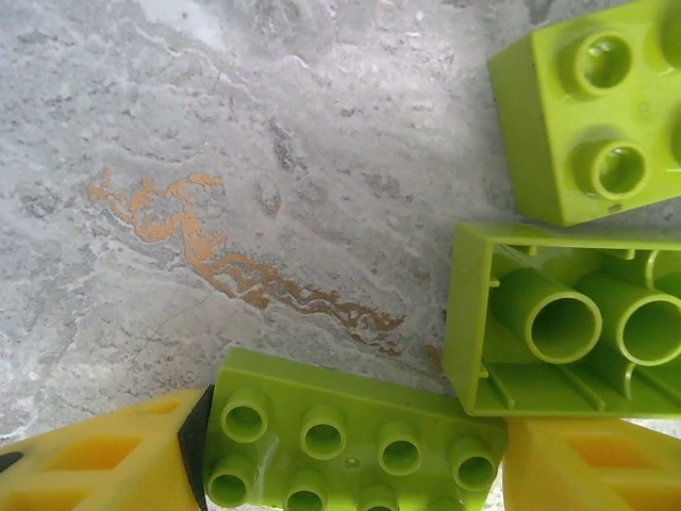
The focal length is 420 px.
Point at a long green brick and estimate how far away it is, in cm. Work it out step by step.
Pixel: (351, 443)
Edges: (209, 422), (489, 486)
Size in the image = sqrt((489 - 209)^2 + (486 - 422)^2) = 287 px
True size: about 5.7 cm
Distance = focal length * true size / size in the image = 420 * 5.7 / 287 = 8.3 cm
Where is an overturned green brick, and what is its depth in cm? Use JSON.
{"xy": [564, 318], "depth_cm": 7.7}
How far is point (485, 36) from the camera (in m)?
0.080
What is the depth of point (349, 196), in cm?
8.6
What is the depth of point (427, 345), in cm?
9.4
